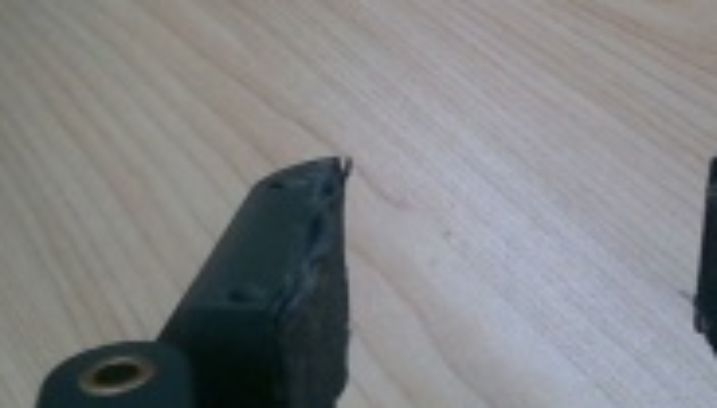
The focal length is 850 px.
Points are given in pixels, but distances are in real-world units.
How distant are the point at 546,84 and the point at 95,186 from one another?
12.7cm

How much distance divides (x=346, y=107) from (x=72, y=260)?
83 mm

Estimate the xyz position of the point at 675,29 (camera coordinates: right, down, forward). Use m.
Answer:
(0.085, -0.047, 0.218)

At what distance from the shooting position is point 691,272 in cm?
18.3

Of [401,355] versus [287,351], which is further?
[401,355]

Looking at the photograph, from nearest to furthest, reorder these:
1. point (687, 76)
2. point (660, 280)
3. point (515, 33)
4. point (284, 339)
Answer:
point (284, 339) → point (660, 280) → point (687, 76) → point (515, 33)

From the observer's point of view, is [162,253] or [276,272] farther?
[162,253]

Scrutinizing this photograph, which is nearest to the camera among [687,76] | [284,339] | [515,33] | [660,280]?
[284,339]

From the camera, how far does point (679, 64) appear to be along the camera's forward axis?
0.695 feet

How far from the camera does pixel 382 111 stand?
23.1 cm

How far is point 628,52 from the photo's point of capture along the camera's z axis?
218 mm

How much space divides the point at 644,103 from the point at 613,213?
0.03 m

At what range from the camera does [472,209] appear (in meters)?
0.21

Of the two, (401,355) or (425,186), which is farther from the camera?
(425,186)

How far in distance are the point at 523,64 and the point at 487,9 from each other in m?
0.02

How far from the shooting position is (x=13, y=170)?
10.15 inches

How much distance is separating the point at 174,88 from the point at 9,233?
60mm

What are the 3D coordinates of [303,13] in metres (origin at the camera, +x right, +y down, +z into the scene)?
(-0.016, -0.057, 0.259)

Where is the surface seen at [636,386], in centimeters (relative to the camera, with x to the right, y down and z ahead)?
(5.8, 3.8, 17.4)

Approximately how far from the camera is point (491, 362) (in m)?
0.19

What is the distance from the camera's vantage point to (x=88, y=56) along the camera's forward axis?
27.5cm

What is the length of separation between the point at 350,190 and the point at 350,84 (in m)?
0.04

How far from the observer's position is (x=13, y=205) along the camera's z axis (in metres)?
0.25
